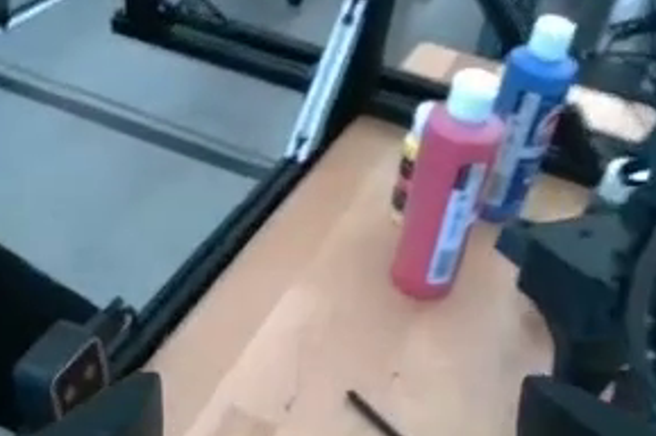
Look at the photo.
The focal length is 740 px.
The depth of the white cap at (473, 82) is seventeen inches.
